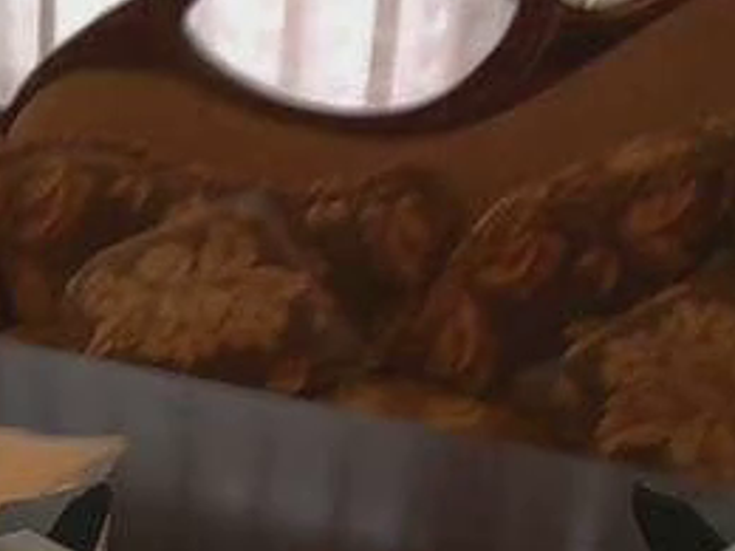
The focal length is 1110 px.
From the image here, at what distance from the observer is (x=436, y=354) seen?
4.935 feet

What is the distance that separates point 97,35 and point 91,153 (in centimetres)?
28.8

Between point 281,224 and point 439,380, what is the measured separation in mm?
306

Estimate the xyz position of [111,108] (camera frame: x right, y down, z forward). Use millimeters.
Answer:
(-420, -276, 1798)

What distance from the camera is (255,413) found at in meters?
0.524

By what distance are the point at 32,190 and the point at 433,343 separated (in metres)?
0.629

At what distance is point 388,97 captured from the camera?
234.0 centimetres

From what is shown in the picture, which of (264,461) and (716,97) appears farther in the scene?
(716,97)

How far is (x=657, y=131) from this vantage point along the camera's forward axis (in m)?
1.518

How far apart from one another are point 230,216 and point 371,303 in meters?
0.230

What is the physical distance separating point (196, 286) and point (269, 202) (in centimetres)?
21.0

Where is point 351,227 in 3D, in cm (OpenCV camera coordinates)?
(-2.2, -6.9, 156.0)

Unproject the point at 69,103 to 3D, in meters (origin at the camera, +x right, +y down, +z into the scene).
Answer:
(-0.496, -0.289, 1.819)

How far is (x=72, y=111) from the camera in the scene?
1811 mm

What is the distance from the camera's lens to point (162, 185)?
1.612 metres

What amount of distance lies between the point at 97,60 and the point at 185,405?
141.3cm

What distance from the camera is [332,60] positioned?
2.355 m

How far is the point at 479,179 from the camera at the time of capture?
1.624 m

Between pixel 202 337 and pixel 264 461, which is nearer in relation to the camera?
pixel 264 461

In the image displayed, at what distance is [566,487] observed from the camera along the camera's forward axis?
489 millimetres
